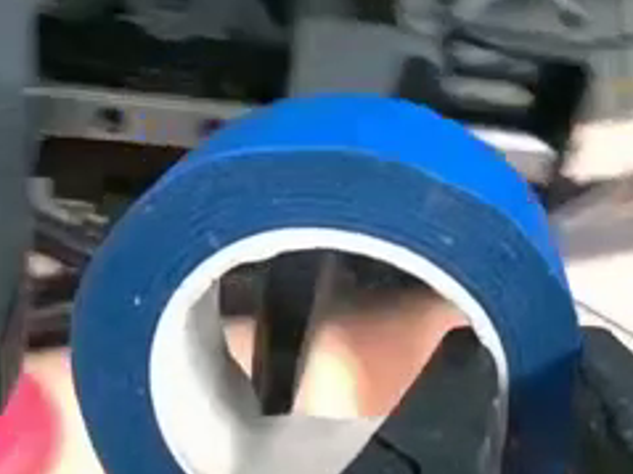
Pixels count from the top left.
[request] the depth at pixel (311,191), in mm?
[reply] 92
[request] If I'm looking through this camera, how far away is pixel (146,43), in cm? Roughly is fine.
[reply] 18
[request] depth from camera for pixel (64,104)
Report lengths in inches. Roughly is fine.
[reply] 7
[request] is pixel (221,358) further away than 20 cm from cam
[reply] no
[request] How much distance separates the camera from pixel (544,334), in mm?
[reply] 92
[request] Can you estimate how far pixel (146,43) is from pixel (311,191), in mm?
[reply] 104
